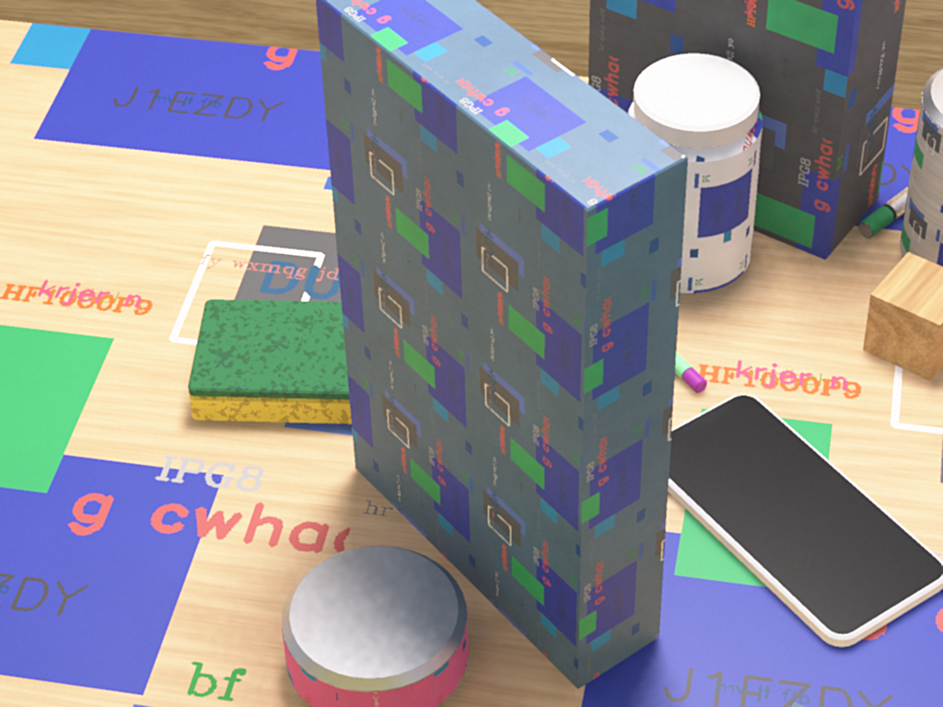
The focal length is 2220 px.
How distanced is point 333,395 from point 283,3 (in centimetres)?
57.1

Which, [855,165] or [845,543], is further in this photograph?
[855,165]

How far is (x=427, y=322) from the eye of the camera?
974mm

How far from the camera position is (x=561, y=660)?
102.0cm

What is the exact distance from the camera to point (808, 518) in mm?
1081

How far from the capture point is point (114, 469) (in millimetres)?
1125

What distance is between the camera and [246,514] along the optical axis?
3.615 feet

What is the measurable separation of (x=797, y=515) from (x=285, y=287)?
317 mm

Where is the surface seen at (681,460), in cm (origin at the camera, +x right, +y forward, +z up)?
(10.5, 111.0, -5.4)

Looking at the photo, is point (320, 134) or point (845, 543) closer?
point (845, 543)

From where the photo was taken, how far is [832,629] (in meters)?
1.032

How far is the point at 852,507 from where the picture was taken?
108.5 centimetres

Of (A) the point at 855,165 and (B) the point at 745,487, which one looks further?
(A) the point at 855,165

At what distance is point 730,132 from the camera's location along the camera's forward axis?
3.718ft

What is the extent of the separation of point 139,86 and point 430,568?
0.457 meters

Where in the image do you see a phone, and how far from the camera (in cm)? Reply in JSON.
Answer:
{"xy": [798, 521], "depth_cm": 108.0}

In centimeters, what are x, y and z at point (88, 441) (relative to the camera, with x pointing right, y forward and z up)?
(-19.7, 114.0, -4.5)

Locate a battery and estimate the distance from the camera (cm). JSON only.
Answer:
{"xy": [883, 215], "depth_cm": 123.9}

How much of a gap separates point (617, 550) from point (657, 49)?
34.6 cm
